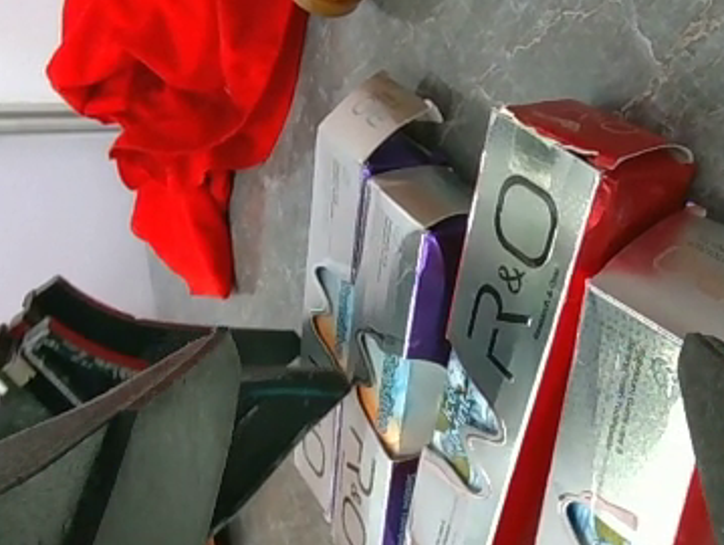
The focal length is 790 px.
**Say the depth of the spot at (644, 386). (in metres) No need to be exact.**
0.19

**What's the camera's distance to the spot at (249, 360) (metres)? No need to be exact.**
0.40

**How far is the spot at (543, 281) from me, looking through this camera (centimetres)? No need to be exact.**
22

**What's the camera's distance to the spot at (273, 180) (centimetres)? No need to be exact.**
53

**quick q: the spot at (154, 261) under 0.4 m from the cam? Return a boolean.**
False

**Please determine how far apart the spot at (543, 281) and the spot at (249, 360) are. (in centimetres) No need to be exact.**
21

